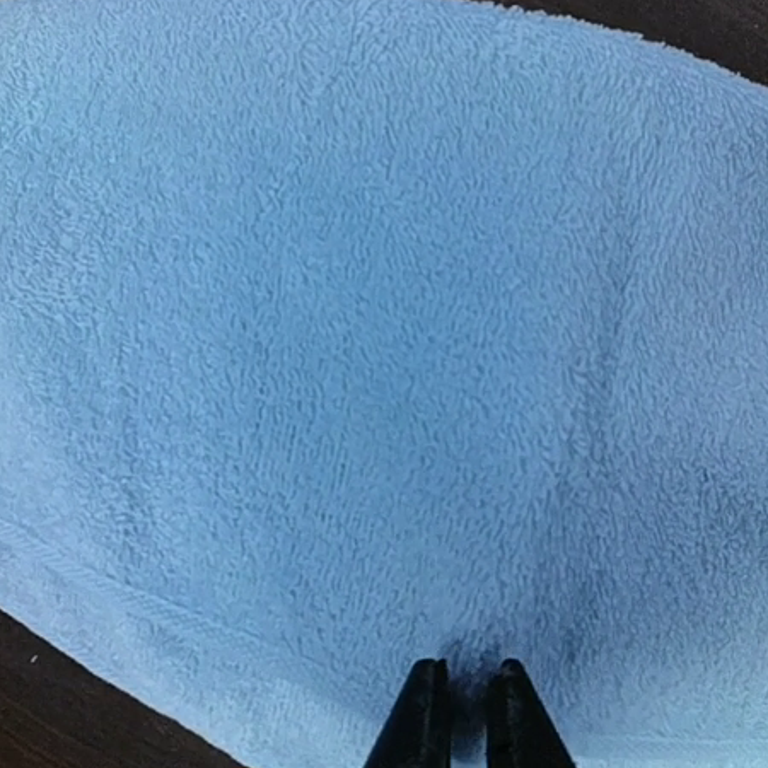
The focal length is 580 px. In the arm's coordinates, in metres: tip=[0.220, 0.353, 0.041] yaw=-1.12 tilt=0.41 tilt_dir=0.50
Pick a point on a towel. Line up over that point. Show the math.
Towel: pixel (366, 330)
Going straight down, the gripper lands at: (470, 632)
Error right in the image ~ -0.019 m
Error up in the image ~ 0.064 m
Image right, in the arm's axes = (cos(yaw), sin(yaw)) = (cos(-1.12), sin(-1.12)) = (0.436, -0.900)
Image up, in the arm's axes = (-sin(yaw), cos(yaw)) = (0.900, 0.436)
Move = error right * image right + error up * image up = -0.019 * (0.436, -0.900) + 0.064 * (0.900, 0.436) = (0.049, 0.045) m
New position = tip + move = (0.220, 0.353) + (0.049, 0.045) = (0.269, 0.398) m
Distance to move = sqrt(0.049**2 + 0.045**2) = 0.067 m
Lined up before the move (within 0.02 m)? 0.067 >= 0.02, so no
